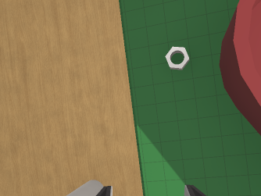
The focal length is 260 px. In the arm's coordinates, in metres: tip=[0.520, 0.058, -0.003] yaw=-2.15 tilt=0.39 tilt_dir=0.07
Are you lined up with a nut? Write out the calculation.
Nut: at (177, 51)
Going straight down, the gripper lands at: (158, 171)
Error right in the picture ~ 0.013 m
Error up in the picture ~ 0.078 m
Picture right, in the arm's axes = (cos(yaw), sin(yaw)) = (cos(-2.15), sin(-2.15)) = (-0.547, -0.837)
Picture up, in the arm's axes = (-sin(yaw), cos(yaw)) = (0.837, -0.547)
Move = error right * picture right + error up * picture up = 0.013 * (-0.547, -0.837) + 0.078 * (0.837, -0.547) = (0.058, -0.054) m
Goal = tip + move = (0.520, 0.058) + (0.058, -0.054) = (0.578, 0.004) m
Distance to move = sqrt(0.058**2 + (-0.054)**2) = 0.079 m
Lined up (within 0.02 m)? 0.079 >= 0.02, so no
